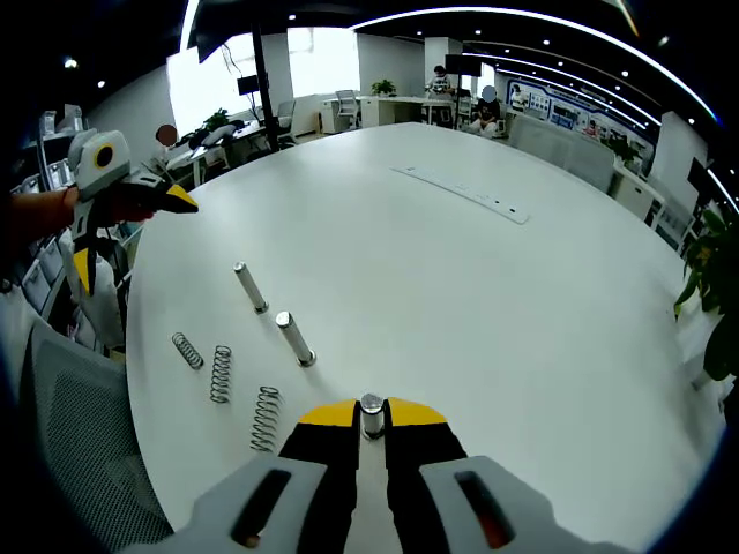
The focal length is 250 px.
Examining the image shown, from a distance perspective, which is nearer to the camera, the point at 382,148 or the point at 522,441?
the point at 522,441

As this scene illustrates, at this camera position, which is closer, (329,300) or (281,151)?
(329,300)

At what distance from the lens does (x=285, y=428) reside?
0.495 feet

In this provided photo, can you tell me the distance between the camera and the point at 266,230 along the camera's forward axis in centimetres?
33.4

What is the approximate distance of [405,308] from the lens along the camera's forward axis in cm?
22.6

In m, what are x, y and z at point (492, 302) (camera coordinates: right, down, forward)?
(0.120, 0.017, 0.225)

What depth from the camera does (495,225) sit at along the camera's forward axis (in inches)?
12.64

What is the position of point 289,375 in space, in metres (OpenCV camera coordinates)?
(-0.069, 0.073, 0.182)

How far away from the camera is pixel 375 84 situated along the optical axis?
3.141 meters

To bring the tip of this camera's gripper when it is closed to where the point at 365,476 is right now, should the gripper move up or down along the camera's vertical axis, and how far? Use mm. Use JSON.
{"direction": "down", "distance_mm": 66}

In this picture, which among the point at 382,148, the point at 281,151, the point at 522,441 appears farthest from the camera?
the point at 281,151

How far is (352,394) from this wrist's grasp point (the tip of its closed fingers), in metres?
0.054

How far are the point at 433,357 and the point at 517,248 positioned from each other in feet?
0.667

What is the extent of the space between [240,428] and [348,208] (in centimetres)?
32.3

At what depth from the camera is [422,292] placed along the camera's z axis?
23.9 cm

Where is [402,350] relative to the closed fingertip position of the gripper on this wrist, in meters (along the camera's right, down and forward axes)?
(0.020, -0.009, 0.071)

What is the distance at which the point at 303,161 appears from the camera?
0.567 meters

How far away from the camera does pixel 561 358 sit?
0.174 metres

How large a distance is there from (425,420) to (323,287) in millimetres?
187

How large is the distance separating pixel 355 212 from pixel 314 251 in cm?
9.9

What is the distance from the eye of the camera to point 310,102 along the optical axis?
143.21 inches

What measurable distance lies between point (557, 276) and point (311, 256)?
12.28 inches

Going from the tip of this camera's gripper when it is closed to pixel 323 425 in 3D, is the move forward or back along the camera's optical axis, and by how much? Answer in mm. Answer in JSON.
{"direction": "back", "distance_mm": 46}

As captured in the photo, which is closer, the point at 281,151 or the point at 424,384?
the point at 424,384

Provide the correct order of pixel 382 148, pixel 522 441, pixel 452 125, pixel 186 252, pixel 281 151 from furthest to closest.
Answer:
pixel 452 125, pixel 281 151, pixel 382 148, pixel 186 252, pixel 522 441

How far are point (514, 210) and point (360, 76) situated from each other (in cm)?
551.2

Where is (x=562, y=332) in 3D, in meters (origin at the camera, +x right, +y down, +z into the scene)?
(0.195, 0.048, 0.192)
